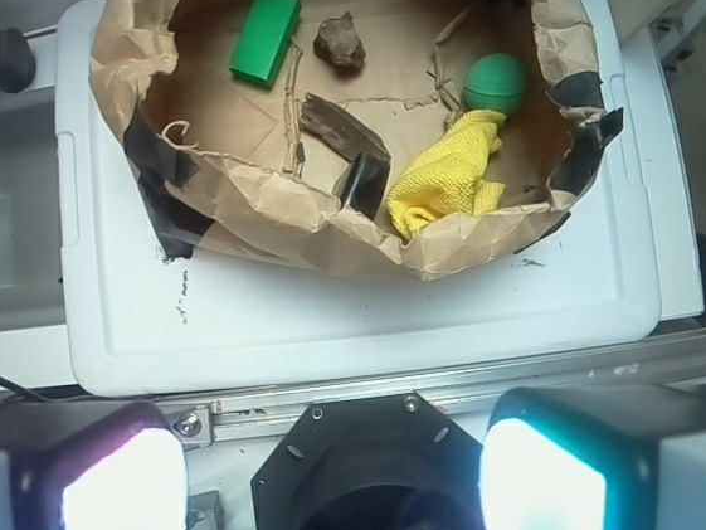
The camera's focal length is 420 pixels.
What's the z-distance of the point at (563,375) from the camera?
a) 0.284 meters
b) 0.141 meters
c) 0.200 meters
a) 0.284 meters
depth from camera for the point at (19,191)
a) 0.457 meters
b) 0.280 meters
b) 0.280 meters
Along the viewing direction, how far away is the point at (500,360)?
a) 0.141 meters
b) 0.282 meters
c) 0.200 meters
b) 0.282 meters
distance camera the point at (145,116)
a) 0.736 meters
b) 1.615 meters
c) 0.153 meters
d) 0.336 meters
c) 0.153 meters
Could you estimate how far the point at (23,249) is from the camera?
a) 0.413 meters
b) 0.274 meters
b) 0.274 meters
how far is it the point at (145,116) to the point at (23,249)
a) 0.109 meters
b) 0.206 meters
b) 0.206 meters
